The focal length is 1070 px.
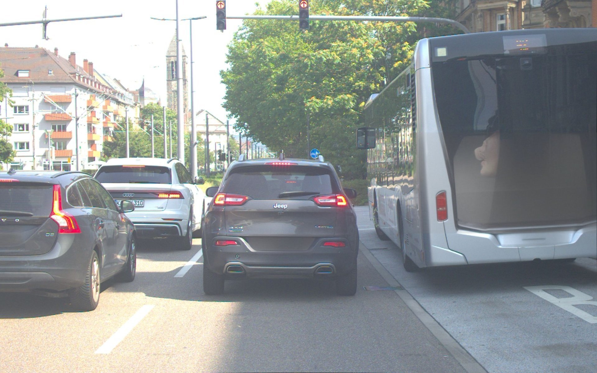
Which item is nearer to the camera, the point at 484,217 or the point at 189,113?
the point at 484,217

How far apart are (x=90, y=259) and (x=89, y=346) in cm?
159

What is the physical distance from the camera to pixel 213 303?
12.0 metres

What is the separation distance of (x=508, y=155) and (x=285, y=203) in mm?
2605

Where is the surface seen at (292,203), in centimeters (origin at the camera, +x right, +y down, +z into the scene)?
(-4, 23, 1193)

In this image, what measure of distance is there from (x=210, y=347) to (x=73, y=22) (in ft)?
69.9

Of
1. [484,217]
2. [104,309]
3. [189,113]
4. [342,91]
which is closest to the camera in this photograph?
[104,309]

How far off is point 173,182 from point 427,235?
22.4ft

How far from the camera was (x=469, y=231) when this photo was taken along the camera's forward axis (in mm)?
12146

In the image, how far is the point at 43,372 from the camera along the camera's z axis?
314 inches

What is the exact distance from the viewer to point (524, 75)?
1204 centimetres

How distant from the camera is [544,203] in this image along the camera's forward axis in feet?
39.7

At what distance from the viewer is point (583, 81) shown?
1208 centimetres

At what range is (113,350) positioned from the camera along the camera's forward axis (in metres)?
8.95

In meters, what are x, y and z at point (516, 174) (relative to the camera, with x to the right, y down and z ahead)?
(2.50, -0.10, 12.11)

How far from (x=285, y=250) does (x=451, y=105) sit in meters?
2.50

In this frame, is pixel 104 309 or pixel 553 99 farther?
pixel 553 99

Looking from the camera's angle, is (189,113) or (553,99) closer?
(553,99)

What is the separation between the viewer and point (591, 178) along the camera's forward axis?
12100 mm

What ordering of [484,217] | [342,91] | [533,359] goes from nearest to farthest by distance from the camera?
[533,359] → [484,217] → [342,91]

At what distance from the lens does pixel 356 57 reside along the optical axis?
69.1 m

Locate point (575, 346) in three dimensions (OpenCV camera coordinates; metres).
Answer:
(2.35, 1.37, 8.98)

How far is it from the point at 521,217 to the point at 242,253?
319 cm
